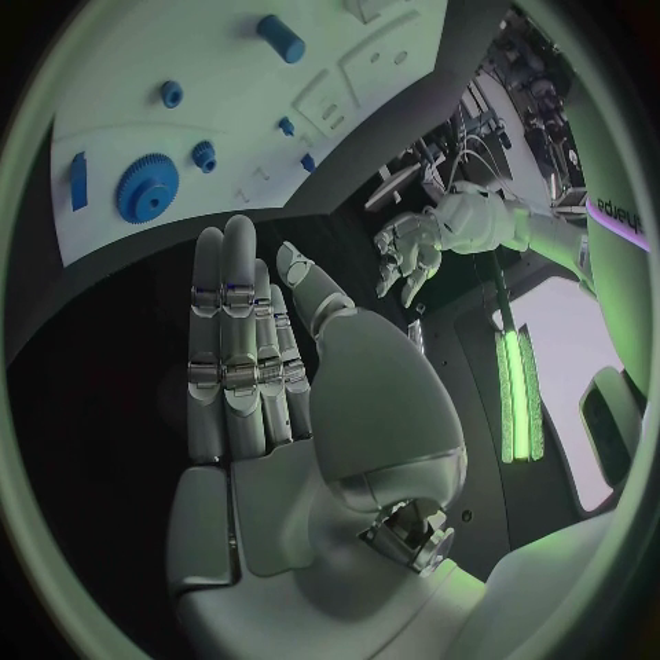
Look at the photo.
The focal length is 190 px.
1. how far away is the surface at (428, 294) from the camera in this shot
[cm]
281 centimeters, roughly.
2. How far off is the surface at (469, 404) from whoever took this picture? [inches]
Depth: 53 inches.
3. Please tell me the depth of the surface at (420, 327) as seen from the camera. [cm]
Estimated at 277 centimeters.
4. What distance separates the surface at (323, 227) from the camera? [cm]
136 centimeters, roughly.
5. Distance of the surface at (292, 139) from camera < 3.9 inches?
nope
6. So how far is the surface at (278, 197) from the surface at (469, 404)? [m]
Around 1.91 meters, point to point.
